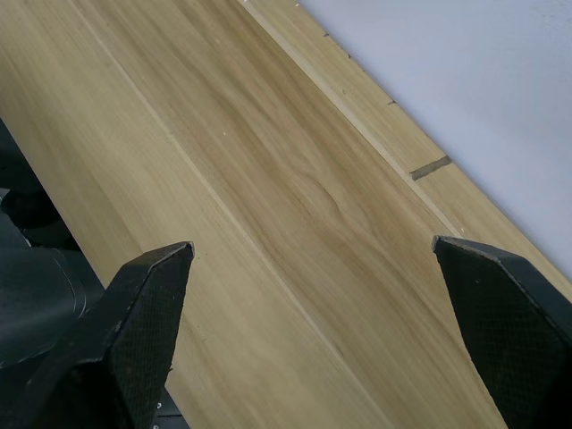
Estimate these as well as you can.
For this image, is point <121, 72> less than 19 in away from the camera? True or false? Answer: true
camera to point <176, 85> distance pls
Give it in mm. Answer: 289 mm
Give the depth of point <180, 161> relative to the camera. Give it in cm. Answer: 26.5 cm
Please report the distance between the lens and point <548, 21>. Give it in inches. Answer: 8.7 in
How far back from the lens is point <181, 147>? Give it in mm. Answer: 269 mm
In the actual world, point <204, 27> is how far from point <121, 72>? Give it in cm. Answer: 8.7 cm
